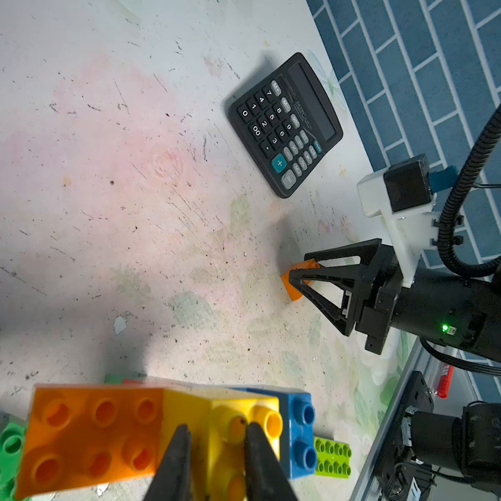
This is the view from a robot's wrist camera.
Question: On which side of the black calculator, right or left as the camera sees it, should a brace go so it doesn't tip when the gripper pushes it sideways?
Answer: right

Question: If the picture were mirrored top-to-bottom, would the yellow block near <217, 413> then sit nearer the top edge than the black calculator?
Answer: yes

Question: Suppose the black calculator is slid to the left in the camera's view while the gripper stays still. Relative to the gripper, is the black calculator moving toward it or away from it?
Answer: toward it

